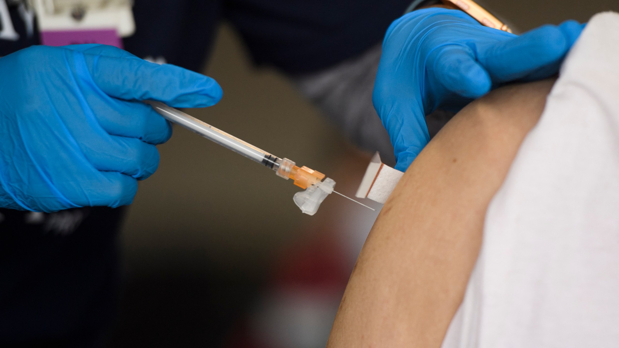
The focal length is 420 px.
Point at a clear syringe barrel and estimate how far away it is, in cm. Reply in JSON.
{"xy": [220, 137], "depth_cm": 23.0}
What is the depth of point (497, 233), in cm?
15.1
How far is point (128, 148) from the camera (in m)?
0.238
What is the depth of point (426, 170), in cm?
17.5
